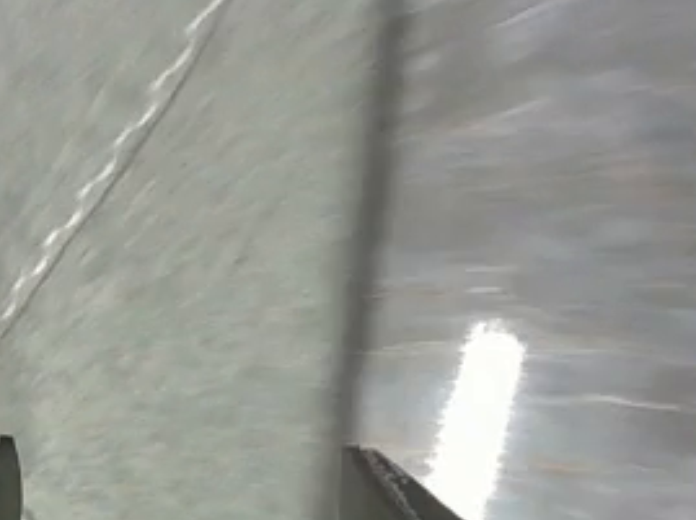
1. If I'm looking through this camera, how far away is pixel 407,433?
(1) 0.608 m (2) 0.069 m (3) 0.142 m (4) 0.294 m
4
2. What's the distance from my viewpoint to pixel 288,451?
(1) 0.170 m (2) 0.093 m (3) 0.566 m (4) 0.310 m
4
3. Can you see whether pixel 366,11 or pixel 655,464 is farther from the camera?
(1) pixel 366,11 (2) pixel 655,464
1
4. Distance of pixel 208,107 from the lens?
(1) 0.722 m (2) 0.332 m
2
5. Guess how far pixel 407,174 is from the lens.
(1) 0.554 m (2) 0.300 m
2
6. How far is pixel 366,11 to pixel 208,107?
(1) 0.060 m (2) 0.018 m (3) 0.110 m (4) 0.033 m
1
